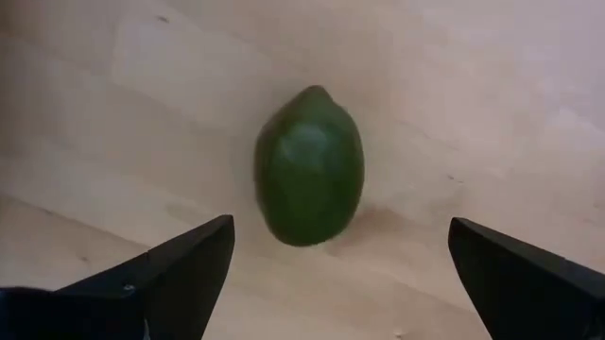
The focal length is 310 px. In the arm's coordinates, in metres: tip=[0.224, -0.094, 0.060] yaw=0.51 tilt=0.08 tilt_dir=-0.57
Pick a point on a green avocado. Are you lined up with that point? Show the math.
Green avocado: at (311, 167)
Where the gripper would land: (326, 193)
Offset right in the image ~ -0.007 m
Offset up in the image ~ 0.012 m
Image right, in the arm's axes = (cos(yaw), sin(yaw)) = (cos(0.51), sin(0.51)) = (0.873, 0.488)
Image up, in the arm's axes = (-sin(yaw), cos(yaw)) = (-0.488, 0.873)
Move = offset right * image right + offset up * image up = -0.007 * (0.873, 0.488) + 0.012 * (-0.488, 0.873) = (-0.012, 0.007) m
New position = tip + move = (0.224, -0.094) + (-0.012, 0.007) = (0.212, -0.087) m
Distance to move = sqrt((-0.012)**2 + 0.007**2) = 0.014 m
Lined up (within 0.02 m)? 0.014 < 0.02, so yes
